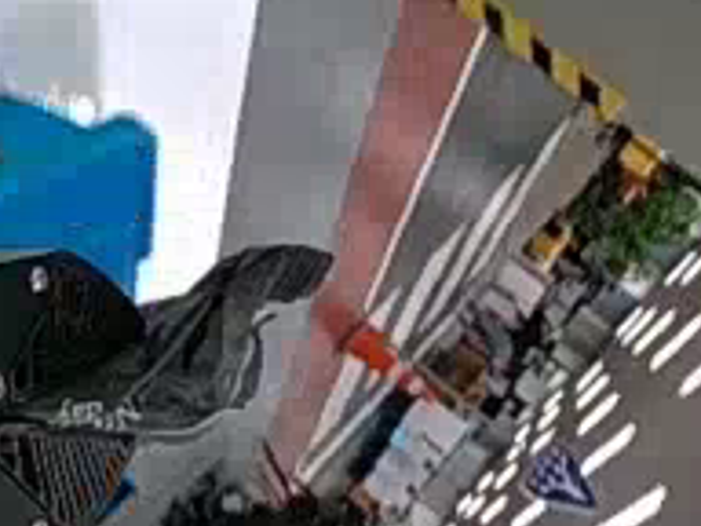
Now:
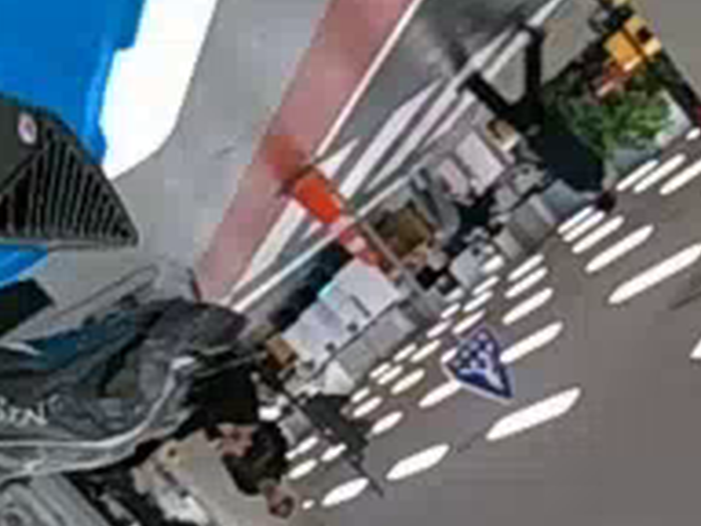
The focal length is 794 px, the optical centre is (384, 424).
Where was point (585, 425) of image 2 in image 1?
[679, 522]
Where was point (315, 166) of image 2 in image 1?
[365, 320]
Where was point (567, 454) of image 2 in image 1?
out of view
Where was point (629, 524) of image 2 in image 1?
out of view
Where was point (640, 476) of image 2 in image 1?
out of view
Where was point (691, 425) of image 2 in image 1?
out of view
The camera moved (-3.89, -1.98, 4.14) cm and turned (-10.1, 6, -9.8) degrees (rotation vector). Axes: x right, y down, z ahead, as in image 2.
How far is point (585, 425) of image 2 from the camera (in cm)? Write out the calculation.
Same point in image 1: (679, 522)
Lens distortion: small
Without the rotation = (679, 522) rotated by (10.1, -6, 9.8) degrees = (577, 421)
Disparity in x = 577 - 585 = -8 px, too small to triangulate
Estimated depth ≈ 543.7 cm
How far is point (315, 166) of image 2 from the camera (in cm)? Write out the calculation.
Same point in image 1: (365, 320)
Lens distortion: small
Without the rotation = (365, 320) rotated by (10.1, -6, 9.8) degrees = (310, 163)
Disparity in x = 310 - 315 = -5 px, too small to triangulate
Estimated depth ≈ 498.4 cm
